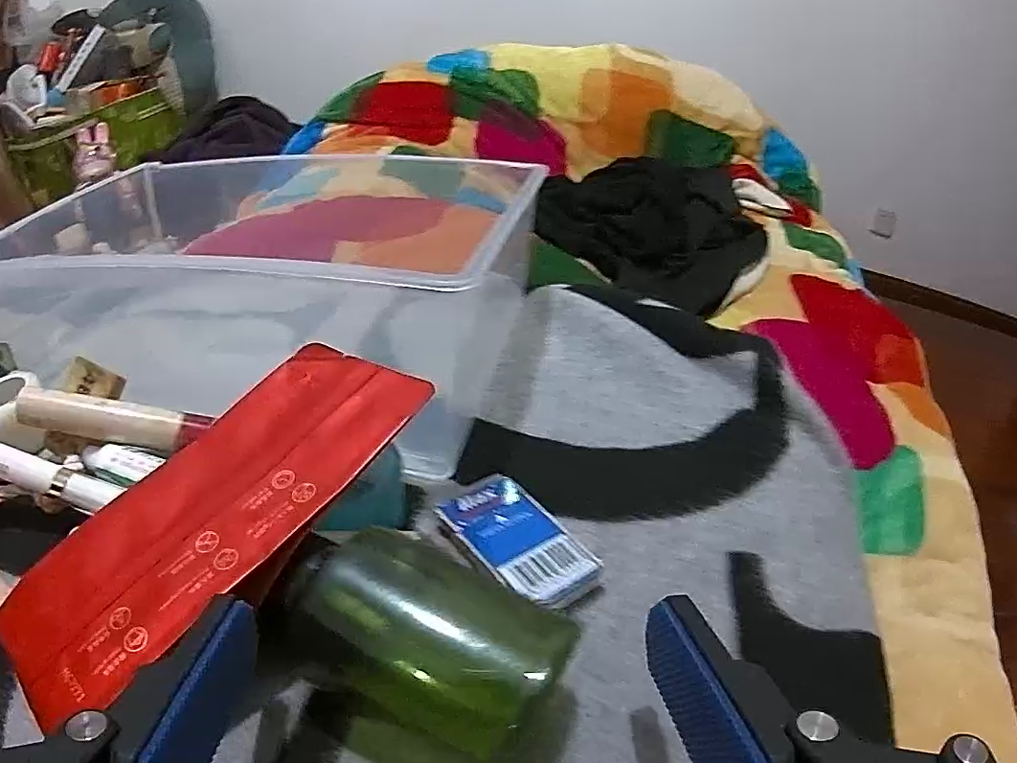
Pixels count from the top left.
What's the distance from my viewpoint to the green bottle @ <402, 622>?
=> Around 11.6 cm.
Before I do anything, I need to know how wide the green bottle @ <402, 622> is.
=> That'd be about 3.5 cm.
